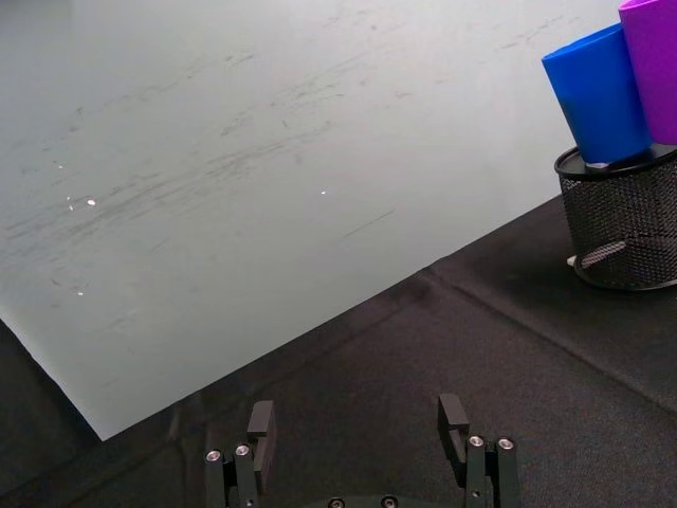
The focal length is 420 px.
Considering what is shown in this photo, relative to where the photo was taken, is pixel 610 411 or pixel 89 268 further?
pixel 89 268

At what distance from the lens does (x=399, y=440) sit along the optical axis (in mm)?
282

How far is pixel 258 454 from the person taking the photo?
15.0cm

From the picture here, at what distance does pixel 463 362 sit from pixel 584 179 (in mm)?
162

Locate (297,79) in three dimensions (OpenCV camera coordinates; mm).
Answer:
(-66, -259, 643)

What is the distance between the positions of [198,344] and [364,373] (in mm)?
452

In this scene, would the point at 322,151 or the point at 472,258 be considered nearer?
the point at 472,258

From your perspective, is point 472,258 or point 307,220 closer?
point 472,258

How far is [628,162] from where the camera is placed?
0.280 m

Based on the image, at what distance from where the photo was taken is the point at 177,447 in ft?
1.173

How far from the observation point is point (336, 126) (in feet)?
2.248

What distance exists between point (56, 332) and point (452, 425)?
67.5 cm

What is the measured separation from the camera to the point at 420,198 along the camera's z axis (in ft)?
2.553

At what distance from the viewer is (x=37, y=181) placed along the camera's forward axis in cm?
56.8

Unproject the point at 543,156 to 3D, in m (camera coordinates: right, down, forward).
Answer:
(0.414, -0.187, 0.846)

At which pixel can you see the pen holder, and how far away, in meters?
(624, 227), 0.288 meters

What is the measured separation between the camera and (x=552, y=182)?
876 mm

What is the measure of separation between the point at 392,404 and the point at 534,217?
280 millimetres
